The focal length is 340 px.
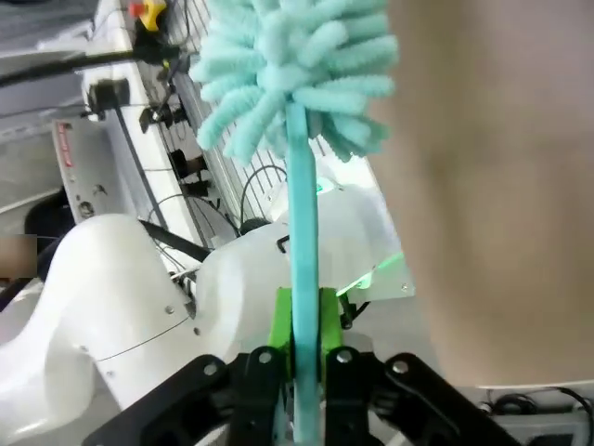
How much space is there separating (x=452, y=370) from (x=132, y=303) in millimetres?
319

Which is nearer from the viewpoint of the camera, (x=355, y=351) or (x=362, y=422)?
(x=362, y=422)

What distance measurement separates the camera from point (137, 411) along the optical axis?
0.079 m

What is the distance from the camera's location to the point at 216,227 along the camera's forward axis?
75.8 cm

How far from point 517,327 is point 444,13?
265 millimetres

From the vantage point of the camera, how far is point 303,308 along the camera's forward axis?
0.118 metres

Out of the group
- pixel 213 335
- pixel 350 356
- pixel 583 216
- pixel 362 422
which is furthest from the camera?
pixel 213 335

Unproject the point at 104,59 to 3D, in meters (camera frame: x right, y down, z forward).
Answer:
(-0.312, -0.274, 0.430)

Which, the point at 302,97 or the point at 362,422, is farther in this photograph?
the point at 302,97

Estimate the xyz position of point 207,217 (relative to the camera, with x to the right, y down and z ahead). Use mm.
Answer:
(-205, -27, 749)

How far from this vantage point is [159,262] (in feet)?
0.969

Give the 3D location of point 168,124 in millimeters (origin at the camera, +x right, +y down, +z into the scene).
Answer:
(-306, -251, 730)

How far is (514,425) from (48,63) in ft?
5.788

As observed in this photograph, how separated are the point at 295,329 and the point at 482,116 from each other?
20.7 centimetres

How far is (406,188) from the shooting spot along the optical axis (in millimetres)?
283

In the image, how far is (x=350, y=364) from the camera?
0.100m

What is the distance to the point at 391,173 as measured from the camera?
0.949 feet

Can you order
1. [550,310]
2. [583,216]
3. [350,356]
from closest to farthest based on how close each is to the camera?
[350,356] → [583,216] → [550,310]

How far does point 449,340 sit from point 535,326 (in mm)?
91

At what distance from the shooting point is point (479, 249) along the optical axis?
249 millimetres

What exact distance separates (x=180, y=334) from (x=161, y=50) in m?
0.481

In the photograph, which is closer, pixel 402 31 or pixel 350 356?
pixel 350 356

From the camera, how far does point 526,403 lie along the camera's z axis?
1.012m
